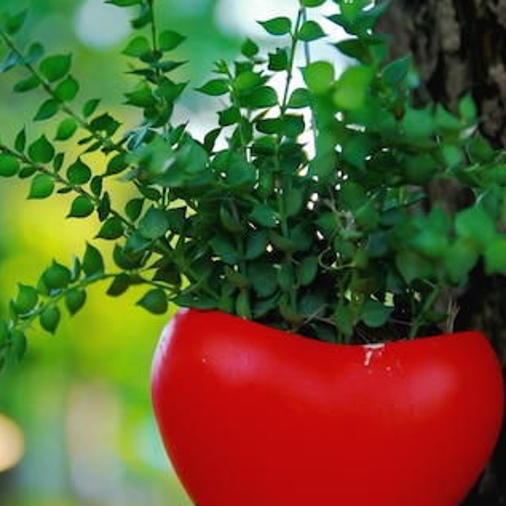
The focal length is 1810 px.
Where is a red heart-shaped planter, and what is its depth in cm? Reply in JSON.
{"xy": [321, 444], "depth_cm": 79.3}
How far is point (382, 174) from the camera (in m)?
0.796
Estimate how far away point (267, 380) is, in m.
0.791
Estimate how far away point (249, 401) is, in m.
0.792
